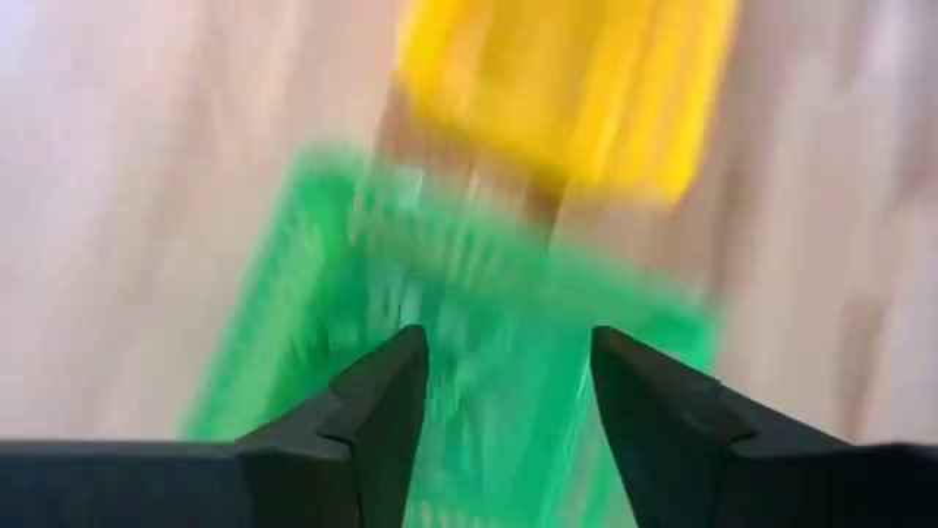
What's the lateral misalignment of the blurred green basket at (x=438, y=294) relative to the jaws? (in millimeters)

25 millimetres left

Along the tool's pointing axis, how far past the tip is the blurred green basket at (x=438, y=294)? (in millimeters)

91 millimetres

